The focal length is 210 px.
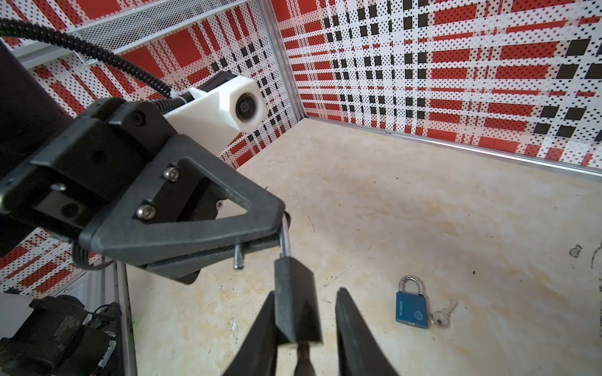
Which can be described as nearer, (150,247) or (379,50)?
(150,247)

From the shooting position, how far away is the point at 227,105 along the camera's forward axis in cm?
15.2

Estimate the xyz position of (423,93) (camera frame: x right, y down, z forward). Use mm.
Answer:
(289, -208, 517)

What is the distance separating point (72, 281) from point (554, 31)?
1127 mm

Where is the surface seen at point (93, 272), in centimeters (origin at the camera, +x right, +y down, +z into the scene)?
(-56.5, 22.2, 56.1)

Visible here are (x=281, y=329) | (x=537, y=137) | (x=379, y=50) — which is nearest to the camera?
(x=281, y=329)

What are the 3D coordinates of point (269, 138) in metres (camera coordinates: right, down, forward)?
(-0.144, -0.172, 0.846)

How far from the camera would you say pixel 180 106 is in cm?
14.3

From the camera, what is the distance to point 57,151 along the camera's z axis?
8.6 centimetres

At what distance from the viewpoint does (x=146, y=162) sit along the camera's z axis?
0.381 ft

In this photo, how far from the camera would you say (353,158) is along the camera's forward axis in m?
0.56

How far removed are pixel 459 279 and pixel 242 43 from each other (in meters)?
0.79

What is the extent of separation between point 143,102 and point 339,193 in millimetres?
423

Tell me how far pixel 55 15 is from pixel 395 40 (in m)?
0.71

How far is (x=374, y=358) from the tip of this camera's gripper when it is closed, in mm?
43

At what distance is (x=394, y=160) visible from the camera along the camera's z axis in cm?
51.1

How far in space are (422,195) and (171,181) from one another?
1.423ft

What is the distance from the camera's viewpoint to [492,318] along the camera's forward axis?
261 millimetres

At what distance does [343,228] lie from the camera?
0.42 meters

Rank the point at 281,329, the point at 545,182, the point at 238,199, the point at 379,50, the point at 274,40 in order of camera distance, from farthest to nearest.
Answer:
the point at 274,40 → the point at 379,50 → the point at 545,182 → the point at 238,199 → the point at 281,329

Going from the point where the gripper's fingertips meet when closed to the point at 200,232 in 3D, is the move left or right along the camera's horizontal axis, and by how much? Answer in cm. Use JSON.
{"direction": "left", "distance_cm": 4.5}

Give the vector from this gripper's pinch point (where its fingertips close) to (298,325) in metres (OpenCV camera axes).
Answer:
(-0.001, -0.004, -0.020)

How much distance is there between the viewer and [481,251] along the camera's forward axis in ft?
1.04

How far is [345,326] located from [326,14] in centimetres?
67.6

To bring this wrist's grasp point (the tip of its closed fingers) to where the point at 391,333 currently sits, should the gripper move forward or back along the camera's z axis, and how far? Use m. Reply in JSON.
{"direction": "forward", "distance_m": 0.187}

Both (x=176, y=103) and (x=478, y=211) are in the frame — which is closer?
(x=176, y=103)
